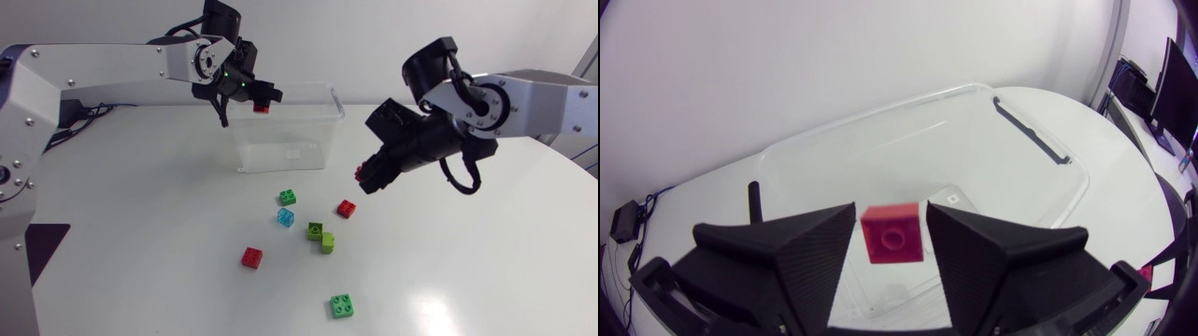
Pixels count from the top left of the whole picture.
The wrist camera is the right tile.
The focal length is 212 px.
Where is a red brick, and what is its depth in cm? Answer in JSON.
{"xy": [895, 236], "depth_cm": 9.4}
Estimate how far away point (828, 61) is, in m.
0.38
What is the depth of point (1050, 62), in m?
0.63
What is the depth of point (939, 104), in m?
0.23
